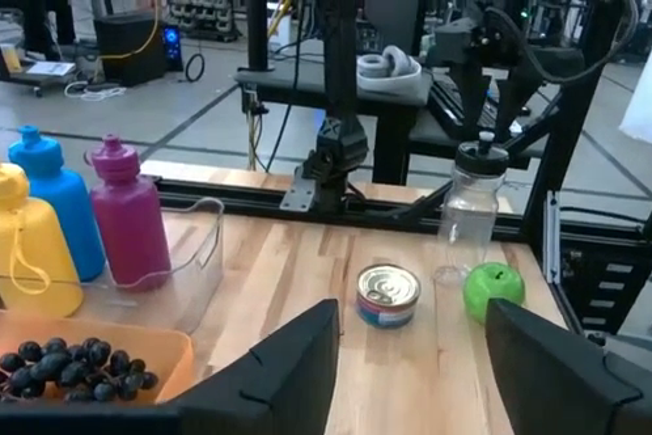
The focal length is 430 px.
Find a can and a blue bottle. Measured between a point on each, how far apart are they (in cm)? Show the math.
Can: pixel (388, 282), depth ≈ 56.0 cm
Blue bottle: pixel (36, 152), depth ≈ 47.2 cm
Offset in the image plane ≈ 42.7 cm
Depth offset = 56.0 - 47.2 = 8.8 cm
Straight-line distance = √(offset in the image plane² + depth offset²) = √(42.7² + 8.8²) = 43.6 cm
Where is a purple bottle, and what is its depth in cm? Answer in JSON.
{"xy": [126, 197], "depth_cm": 49.3}
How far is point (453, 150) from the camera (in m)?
1.011
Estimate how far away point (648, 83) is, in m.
4.095
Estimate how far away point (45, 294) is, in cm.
46.3
